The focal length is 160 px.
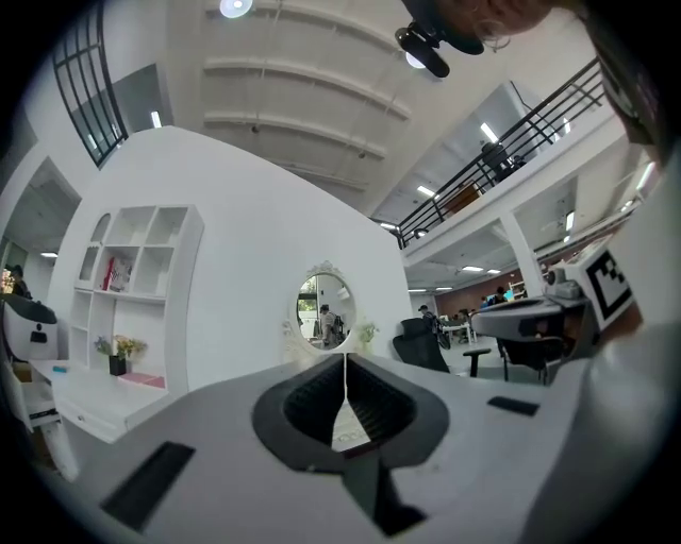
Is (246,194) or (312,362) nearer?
(312,362)

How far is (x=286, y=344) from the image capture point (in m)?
0.95

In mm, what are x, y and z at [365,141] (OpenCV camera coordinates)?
(743, -4106, 4194)

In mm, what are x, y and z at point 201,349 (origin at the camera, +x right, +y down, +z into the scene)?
(-892, 493, 764)

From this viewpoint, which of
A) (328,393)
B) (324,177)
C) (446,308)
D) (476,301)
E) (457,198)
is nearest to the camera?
(328,393)

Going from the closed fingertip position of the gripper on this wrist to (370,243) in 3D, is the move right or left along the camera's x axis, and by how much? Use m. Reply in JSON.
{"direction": "right", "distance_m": 0.292}

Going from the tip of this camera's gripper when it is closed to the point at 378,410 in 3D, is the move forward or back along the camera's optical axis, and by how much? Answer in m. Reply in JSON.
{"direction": "back", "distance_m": 0.041}

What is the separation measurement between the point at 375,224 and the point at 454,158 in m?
4.58

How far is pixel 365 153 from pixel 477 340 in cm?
747.6

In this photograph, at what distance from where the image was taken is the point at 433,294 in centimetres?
728.1

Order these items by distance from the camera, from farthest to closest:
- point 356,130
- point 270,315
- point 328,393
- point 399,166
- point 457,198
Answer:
point 399,166 → point 356,130 → point 457,198 → point 270,315 → point 328,393

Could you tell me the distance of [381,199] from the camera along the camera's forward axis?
522.9 centimetres

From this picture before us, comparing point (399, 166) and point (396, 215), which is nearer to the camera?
point (399, 166)

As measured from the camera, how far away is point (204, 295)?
0.88 meters

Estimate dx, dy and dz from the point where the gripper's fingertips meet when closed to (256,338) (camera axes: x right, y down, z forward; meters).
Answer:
(-0.568, 0.388, 0.830)

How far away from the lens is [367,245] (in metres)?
1.59

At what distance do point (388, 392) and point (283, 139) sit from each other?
5.59m

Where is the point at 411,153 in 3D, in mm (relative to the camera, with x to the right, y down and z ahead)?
(2041, -3496, 3862)

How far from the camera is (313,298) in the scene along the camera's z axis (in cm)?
117.5

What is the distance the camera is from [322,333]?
110.6 cm

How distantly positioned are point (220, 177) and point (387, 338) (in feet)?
7.12

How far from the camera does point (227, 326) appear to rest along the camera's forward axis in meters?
0.89

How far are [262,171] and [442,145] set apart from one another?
15.574 ft

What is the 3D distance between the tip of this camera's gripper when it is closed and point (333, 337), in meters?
1.11

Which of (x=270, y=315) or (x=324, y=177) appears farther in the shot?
(x=324, y=177)

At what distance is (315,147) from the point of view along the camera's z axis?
4.13 metres

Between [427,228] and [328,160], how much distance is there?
3.77 metres
